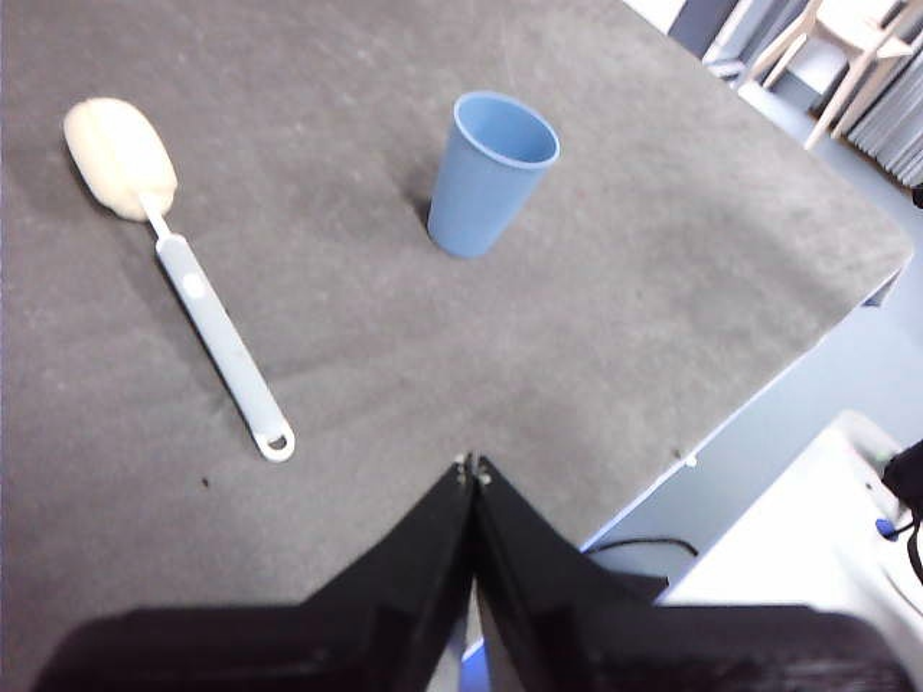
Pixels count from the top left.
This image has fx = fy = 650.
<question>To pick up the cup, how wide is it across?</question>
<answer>7cm</answer>
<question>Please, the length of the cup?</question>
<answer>12cm</answer>
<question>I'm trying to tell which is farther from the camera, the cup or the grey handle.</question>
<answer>the cup</answer>
